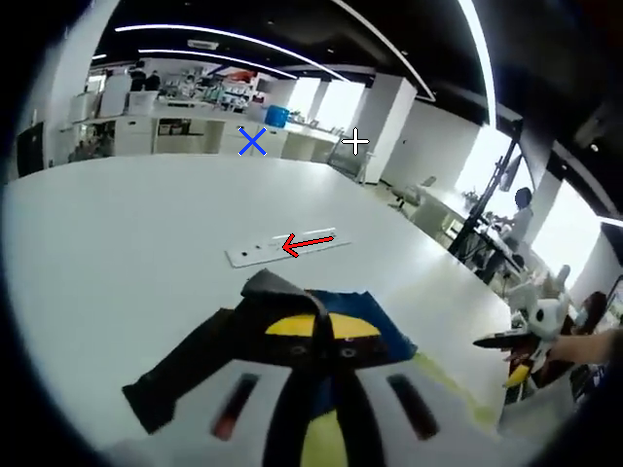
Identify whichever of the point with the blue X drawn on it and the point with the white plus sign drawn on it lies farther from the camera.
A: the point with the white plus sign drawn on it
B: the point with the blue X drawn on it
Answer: A
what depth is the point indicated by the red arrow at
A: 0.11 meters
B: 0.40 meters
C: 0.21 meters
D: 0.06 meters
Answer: B
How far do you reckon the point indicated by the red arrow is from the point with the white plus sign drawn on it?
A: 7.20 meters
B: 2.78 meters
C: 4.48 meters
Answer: B
